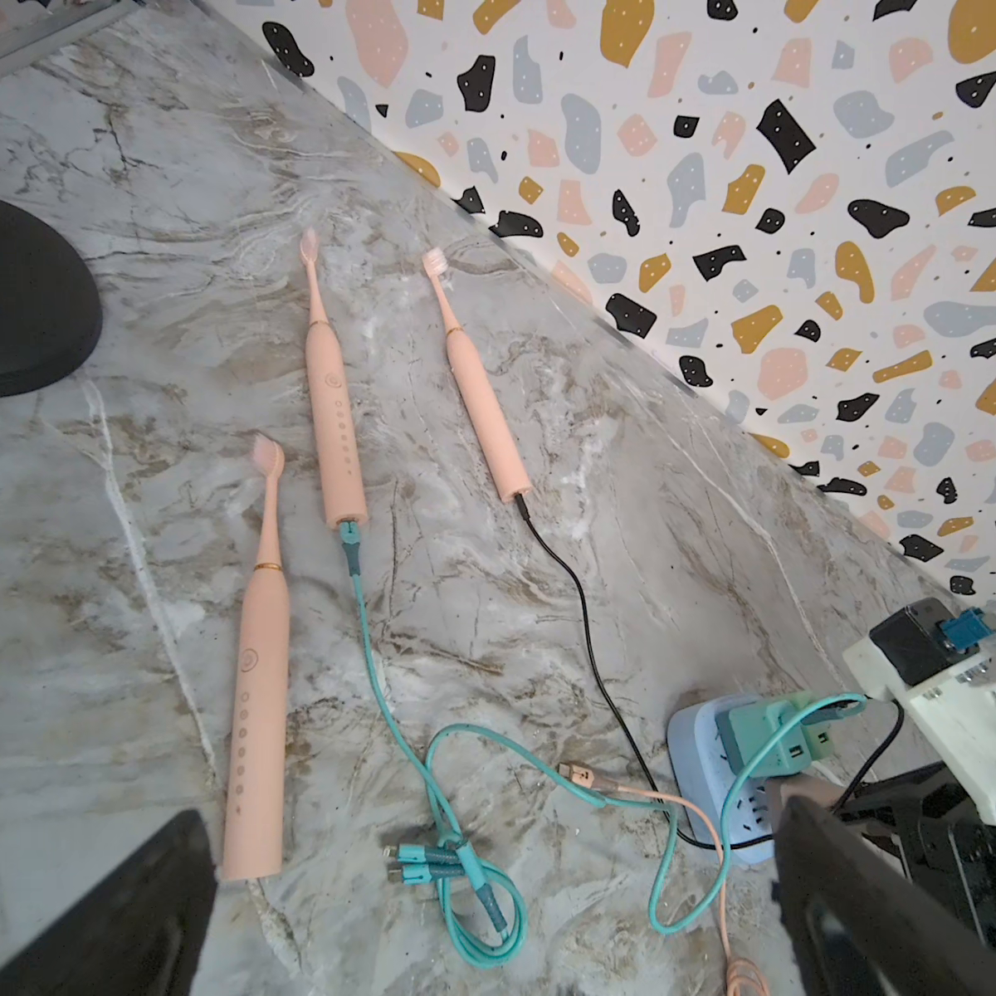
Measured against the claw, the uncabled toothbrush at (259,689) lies left.
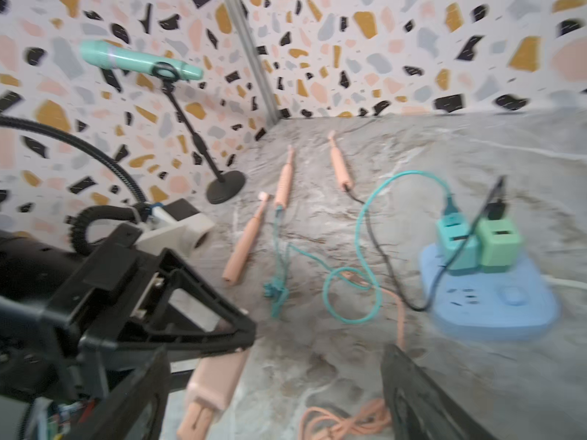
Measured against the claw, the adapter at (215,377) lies left.
